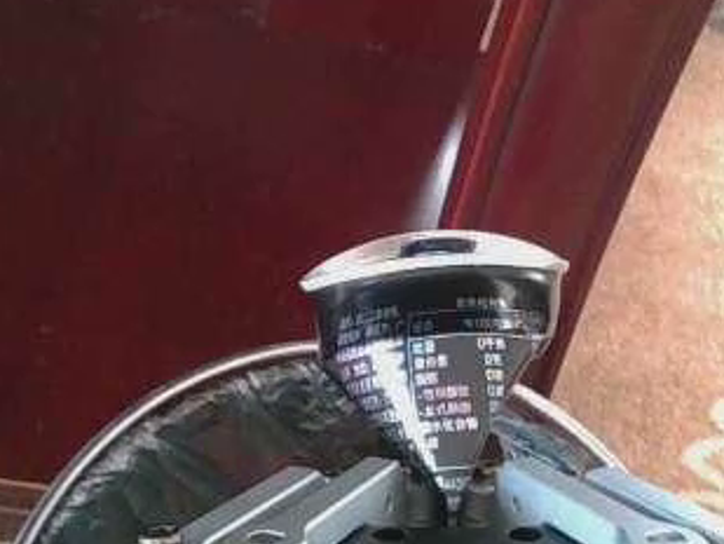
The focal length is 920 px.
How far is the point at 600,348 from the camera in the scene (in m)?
0.676

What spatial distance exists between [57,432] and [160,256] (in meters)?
0.132

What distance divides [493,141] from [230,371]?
13.7 cm

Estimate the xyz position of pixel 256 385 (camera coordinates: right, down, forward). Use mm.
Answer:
(-37, 40, 327)

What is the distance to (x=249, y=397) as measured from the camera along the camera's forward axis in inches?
12.81

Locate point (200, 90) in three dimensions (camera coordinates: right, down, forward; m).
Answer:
(-0.121, -0.137, 0.688)

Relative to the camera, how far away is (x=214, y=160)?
0.647 metres

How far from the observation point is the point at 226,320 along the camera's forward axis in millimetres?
568

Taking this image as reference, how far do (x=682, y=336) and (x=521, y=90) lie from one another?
414 millimetres

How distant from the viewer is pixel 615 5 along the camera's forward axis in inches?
12.62

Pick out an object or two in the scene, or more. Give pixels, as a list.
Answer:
- crushed dark can [434, 331]

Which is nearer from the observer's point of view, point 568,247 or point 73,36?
point 568,247

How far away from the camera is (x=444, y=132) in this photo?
70.7 centimetres

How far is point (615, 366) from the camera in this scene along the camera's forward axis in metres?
0.668

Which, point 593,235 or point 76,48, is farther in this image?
point 76,48

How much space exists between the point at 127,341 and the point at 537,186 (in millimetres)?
282

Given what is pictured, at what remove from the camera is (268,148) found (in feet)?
2.176
